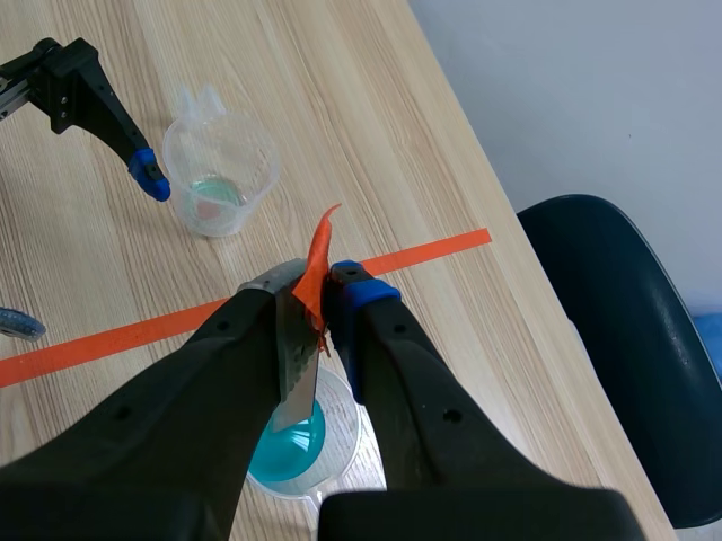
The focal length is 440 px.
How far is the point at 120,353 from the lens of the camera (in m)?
0.360

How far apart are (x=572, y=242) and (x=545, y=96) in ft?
1.768

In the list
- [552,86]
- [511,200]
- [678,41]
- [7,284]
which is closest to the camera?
[7,284]

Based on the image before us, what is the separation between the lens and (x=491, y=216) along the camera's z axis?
59.4cm

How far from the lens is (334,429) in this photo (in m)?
0.405

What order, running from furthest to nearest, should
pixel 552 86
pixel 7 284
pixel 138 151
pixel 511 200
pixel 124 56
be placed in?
pixel 511 200, pixel 552 86, pixel 124 56, pixel 7 284, pixel 138 151

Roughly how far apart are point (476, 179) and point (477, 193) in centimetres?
2.2

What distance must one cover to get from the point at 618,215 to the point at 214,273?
52.0 cm

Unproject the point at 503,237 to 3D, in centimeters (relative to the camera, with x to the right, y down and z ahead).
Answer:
(18.1, -4.2, 59.0)

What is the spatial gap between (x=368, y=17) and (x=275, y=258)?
16.35 inches

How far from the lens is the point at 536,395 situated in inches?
20.50

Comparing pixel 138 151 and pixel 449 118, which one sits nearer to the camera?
pixel 138 151

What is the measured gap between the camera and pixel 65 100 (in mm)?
246

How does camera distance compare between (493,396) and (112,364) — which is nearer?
(112,364)

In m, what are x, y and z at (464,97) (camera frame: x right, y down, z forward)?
(0.233, -0.415, 1.067)

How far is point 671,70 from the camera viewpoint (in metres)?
0.850

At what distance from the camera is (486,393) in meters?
0.493

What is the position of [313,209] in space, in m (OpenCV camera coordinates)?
(-0.060, -0.065, 0.485)

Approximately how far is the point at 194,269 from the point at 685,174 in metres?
1.115

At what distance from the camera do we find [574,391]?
0.548 meters

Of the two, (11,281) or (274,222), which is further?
(274,222)

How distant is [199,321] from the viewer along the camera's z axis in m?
0.393

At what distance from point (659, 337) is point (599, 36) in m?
0.616
